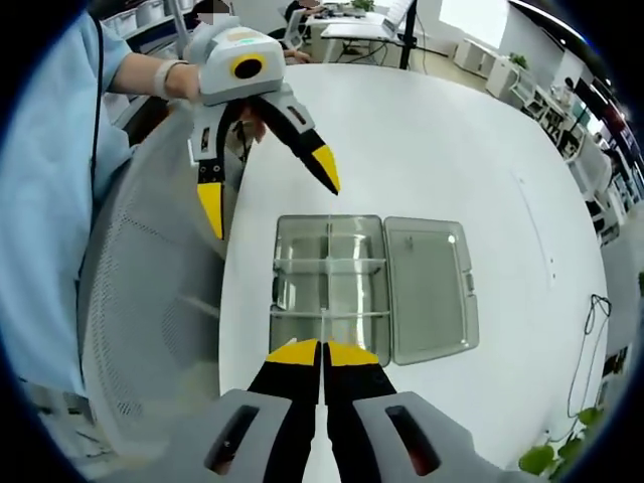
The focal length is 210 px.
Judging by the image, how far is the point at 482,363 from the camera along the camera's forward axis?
0.195 m

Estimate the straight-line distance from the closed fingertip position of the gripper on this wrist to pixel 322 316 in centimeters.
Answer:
10.5

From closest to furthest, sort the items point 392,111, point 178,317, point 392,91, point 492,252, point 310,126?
point 310,126 → point 178,317 → point 492,252 → point 392,111 → point 392,91

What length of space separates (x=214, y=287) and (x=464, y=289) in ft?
1.105

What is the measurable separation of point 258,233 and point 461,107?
626 millimetres

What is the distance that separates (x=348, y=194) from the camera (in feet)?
0.964

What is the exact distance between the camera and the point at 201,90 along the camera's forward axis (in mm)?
119

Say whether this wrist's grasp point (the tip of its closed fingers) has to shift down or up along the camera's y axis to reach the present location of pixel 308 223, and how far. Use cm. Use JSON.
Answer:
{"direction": "up", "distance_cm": 8.7}

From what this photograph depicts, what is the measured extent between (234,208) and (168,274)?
0.479 feet

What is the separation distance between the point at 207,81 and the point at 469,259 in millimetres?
332

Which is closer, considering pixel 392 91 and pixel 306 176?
pixel 306 176

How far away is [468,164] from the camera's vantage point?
321mm

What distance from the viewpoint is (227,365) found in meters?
0.211

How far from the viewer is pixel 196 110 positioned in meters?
0.139

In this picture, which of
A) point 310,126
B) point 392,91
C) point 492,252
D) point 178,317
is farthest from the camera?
point 392,91

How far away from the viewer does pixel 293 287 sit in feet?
0.809

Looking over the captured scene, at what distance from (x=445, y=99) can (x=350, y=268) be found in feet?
1.872

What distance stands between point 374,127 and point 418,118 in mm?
122

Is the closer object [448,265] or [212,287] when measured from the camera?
[448,265]

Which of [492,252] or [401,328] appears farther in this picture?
[492,252]

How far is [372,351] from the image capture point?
215mm

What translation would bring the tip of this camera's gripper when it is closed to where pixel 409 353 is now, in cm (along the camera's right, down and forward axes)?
(8.4, 4.8, 6.0)

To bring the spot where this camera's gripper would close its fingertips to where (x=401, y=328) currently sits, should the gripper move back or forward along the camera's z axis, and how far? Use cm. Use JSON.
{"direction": "forward", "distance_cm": 7.3}

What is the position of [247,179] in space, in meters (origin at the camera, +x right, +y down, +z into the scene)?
(-0.120, -0.106, 0.312)

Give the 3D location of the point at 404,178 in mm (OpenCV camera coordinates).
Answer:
(126, -106, 304)

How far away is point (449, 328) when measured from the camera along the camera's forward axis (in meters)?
0.198

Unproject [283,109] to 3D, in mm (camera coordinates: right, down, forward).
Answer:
(-38, -132, 173)
